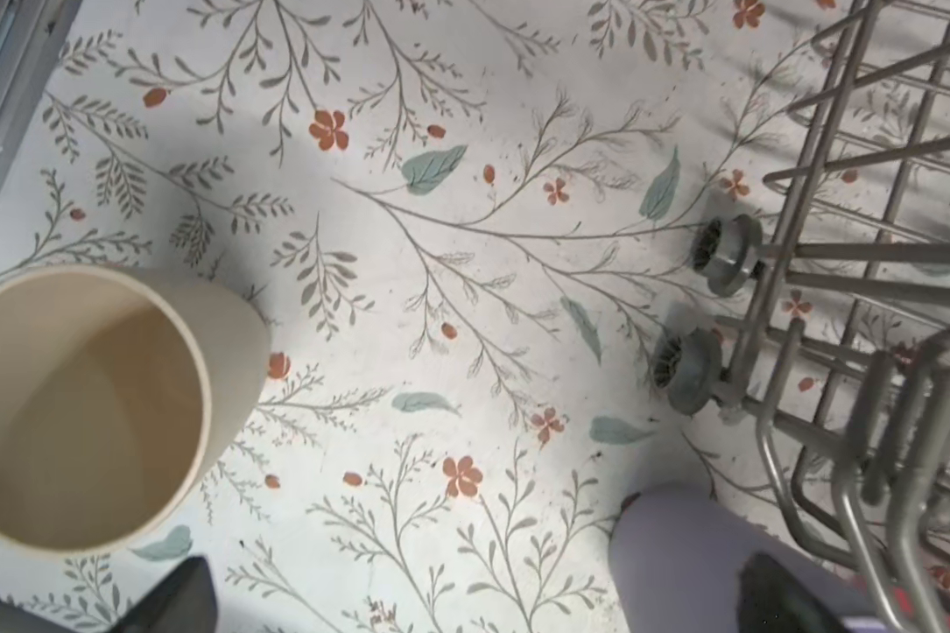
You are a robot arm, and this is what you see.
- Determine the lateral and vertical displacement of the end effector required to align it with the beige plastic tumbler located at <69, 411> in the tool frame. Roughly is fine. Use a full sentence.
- It's 6 inches to the left and 2 inches down in the gripper's frame.
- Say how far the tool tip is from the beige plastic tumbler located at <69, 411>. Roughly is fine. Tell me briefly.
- About 7 inches.
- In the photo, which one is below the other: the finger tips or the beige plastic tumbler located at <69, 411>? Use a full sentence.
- In the photo, the finger tips are below the beige plastic tumbler located at <69, 411>.
